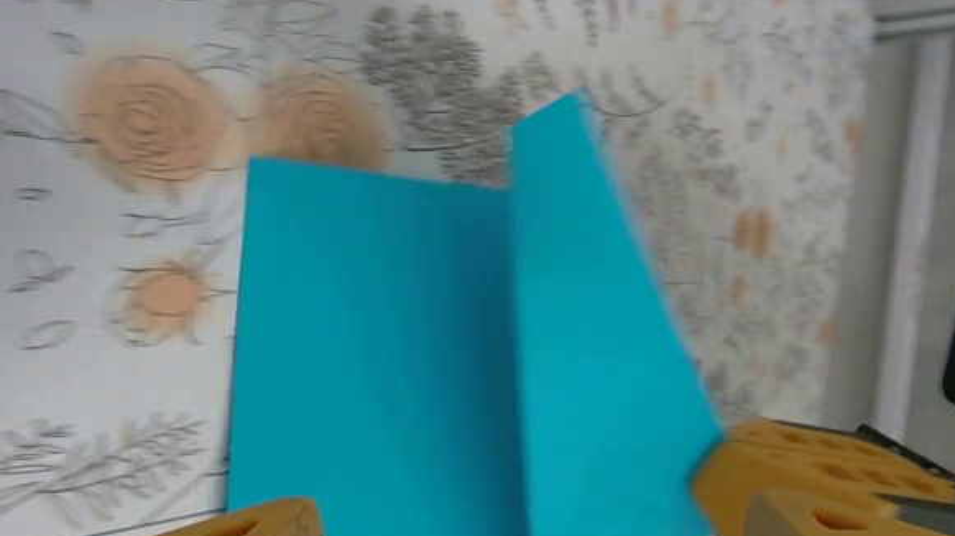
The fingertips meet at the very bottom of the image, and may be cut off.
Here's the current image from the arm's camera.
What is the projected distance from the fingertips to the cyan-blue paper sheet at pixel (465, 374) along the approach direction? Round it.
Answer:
~9 cm
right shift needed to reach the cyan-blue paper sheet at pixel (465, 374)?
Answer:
no
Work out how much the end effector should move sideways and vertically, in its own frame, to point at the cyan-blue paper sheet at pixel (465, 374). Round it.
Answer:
left: 2 cm, down: 3 cm
